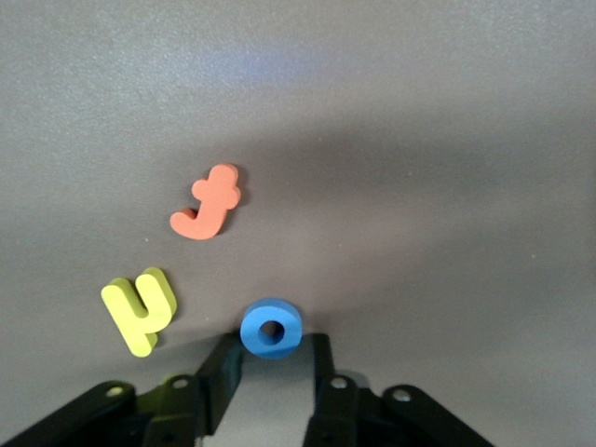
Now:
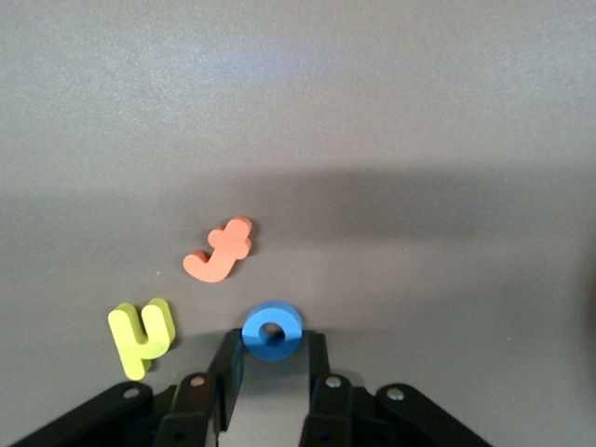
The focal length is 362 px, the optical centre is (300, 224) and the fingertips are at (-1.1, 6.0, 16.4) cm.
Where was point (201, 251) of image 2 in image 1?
[188, 209]
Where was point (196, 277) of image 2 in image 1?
[187, 235]
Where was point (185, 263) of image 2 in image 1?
[172, 222]
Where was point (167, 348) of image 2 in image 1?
[170, 319]
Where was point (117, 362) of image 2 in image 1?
[120, 341]
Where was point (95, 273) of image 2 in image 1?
[80, 250]
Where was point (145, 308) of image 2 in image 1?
[139, 279]
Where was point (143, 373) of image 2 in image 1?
[150, 349]
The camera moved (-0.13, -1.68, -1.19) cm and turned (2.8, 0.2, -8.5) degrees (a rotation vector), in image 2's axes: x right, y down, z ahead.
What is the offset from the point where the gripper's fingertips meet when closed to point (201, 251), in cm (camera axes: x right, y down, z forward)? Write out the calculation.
Same point in image 1: (188, 209)
Lens distortion: small
With the camera's turn undone = (188, 209) rotated by (-2.8, -0.2, 8.5) degrees = (189, 210)
Parallax in y = 210 - 251 = -41 px
Pixels from centre = 210 - 224 = -14 px
Depth = (focal length * move down - pixels from centre * move ahead) / parallax = (362 * (-1.68) - (-14) * (-1.19)) / (-41) = (-608.16 - 16.66) / (-41) = -624.82 / (-41) = 15.2 cm
Right of the camera = (x - centre x) * depth / focal length = (201 - 300) * 15.2 / 362 = -4.2 cm
Down from the camera = (y - centre y) * depth / focal length = (251 - 224) * 15.2 / 362 = 1.1 cm
From the fingertips = (right, down, depth) - fingertips = (-4.2, 1.1, 15.2) - (-1.1, 6.0, 16.4) = (-3.1, -4.9, -1.2) cm
Is that point where the fingertips would close? no
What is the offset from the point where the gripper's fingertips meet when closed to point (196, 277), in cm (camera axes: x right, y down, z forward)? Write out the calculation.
Same point in image 1: (187, 235)
Lens distortion: small
With the camera's turn undone = (187, 235) rotated by (-2.8, -0.2, 8.5) degrees = (184, 236)
Parallax in y = 236 - 277 = -41 px
Pixels from centre = 236 - 224 = 12 px
Depth = (focal length * move down - pixels from centre * move ahead) / parallax = (362 * (-1.68) - 12 * (-1.19)) / (-41) = (-608.16 - (-14.28)) / (-41) = -593.88 / (-41) = 14.5 cm
Right of the camera = (x - centre x) * depth / focal length = (196 - 300) * 14.5 / 362 = -4.2 cm
Down from the camera = (y - centre y) * depth / focal length = (277 - 224) * 14.5 / 362 = 2.1 cm
From the fingertips = (right, down, depth) - fingertips = (-4.2, 2.1, 14.5) - (-1.1, 6.0, 16.4) = (-3.1, -3.9, -1.9) cm
Is that point where the fingertips would close? no
